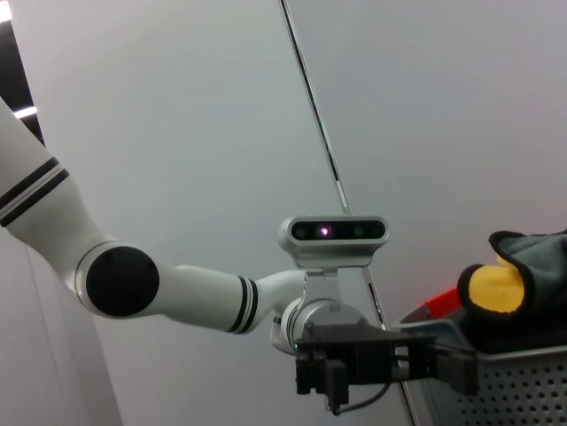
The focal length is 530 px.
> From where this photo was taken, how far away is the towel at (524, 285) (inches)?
Approximately 17.9 in
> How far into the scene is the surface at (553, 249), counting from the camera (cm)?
Approximately 47.1 cm
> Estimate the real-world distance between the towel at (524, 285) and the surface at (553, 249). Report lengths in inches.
Approximately 1.8 in
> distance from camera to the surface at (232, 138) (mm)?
Approximately 713 mm
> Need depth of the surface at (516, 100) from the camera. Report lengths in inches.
Approximately 27.9 in
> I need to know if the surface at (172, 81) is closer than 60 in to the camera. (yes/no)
Yes
